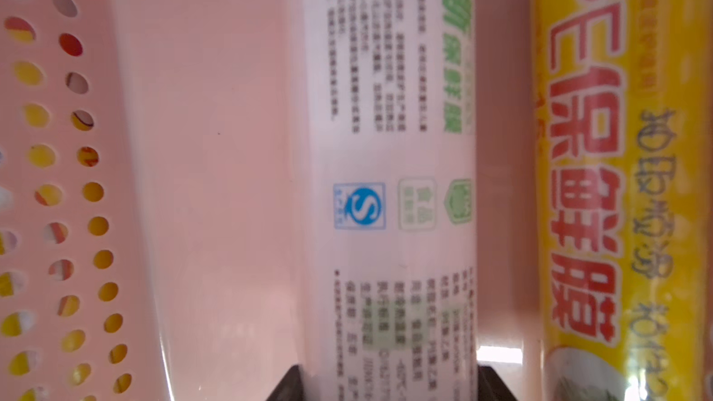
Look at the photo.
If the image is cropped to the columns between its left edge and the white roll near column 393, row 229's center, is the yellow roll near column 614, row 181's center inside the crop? no
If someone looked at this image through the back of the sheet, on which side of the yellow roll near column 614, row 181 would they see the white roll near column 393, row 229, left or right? right
